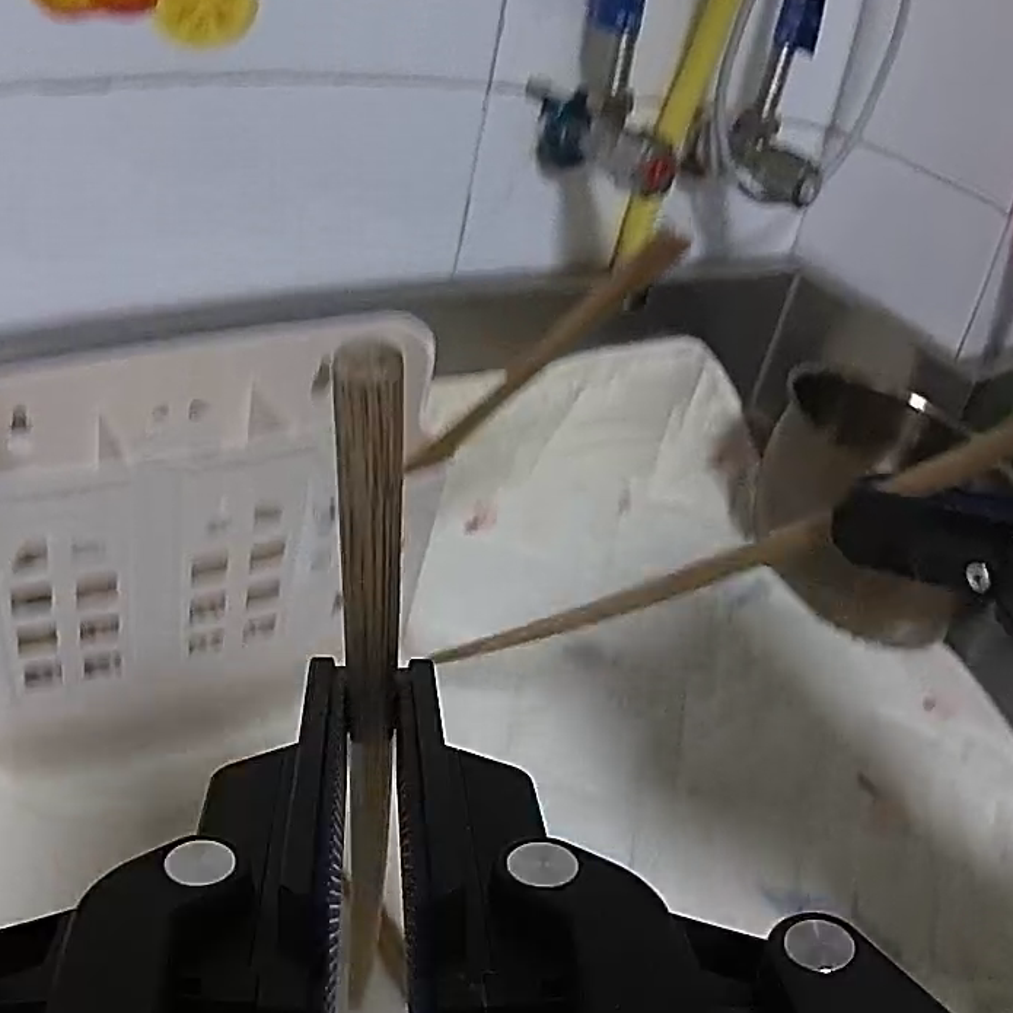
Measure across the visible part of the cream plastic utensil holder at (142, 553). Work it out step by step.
Physical span ≈ 14.6 cm
Opposite edges: (171, 343), (228, 711)
Apparent span = √((228 − 171)² + (711 − 343)²) = 372 px
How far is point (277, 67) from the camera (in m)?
0.37
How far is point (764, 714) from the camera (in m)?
0.40
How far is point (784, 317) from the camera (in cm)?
63.4
